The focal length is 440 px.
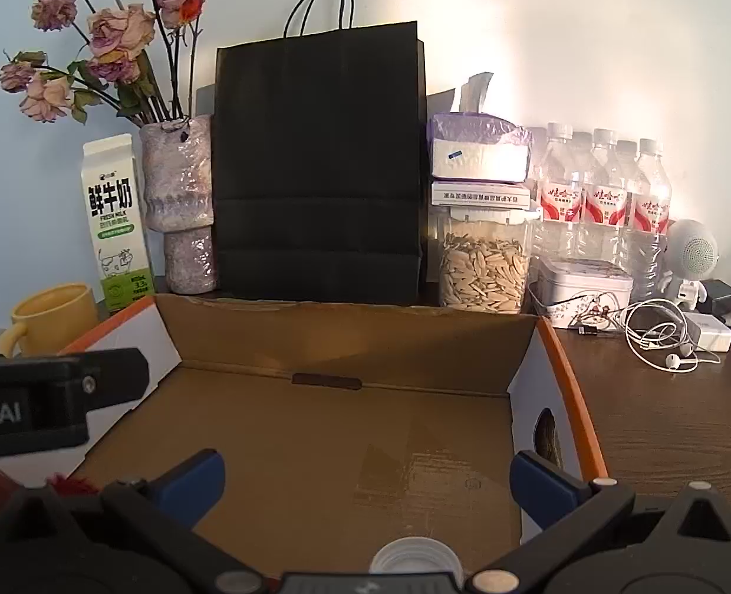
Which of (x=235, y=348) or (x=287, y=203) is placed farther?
(x=287, y=203)

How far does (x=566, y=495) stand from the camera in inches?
3.47

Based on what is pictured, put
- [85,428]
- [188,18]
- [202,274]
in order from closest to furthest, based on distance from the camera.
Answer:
[85,428], [188,18], [202,274]

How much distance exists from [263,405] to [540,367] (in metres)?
0.20

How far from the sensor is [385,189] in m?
0.47

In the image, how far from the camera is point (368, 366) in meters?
0.34

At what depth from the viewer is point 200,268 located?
1.863 ft

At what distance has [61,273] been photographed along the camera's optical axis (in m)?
0.77

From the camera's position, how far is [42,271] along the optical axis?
2.557ft

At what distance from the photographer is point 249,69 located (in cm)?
46.5

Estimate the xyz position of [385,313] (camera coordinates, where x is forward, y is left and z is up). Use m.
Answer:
(0.322, -0.014, -0.012)

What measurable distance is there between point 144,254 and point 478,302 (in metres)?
0.43

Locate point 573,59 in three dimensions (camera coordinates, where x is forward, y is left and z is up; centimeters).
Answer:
(46.5, -26.6, 31.8)

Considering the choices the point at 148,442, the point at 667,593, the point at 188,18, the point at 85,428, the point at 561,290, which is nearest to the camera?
the point at 667,593

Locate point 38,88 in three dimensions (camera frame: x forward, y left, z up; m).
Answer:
(0.385, 0.402, 0.275)

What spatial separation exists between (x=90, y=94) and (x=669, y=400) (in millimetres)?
745

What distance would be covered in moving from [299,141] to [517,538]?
443mm

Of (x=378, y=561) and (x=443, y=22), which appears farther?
(x=443, y=22)

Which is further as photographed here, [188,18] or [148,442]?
[188,18]

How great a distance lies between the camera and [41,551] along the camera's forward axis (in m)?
0.05

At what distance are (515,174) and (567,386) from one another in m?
0.27

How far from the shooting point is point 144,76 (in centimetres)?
43.6

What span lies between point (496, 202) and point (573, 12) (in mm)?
323
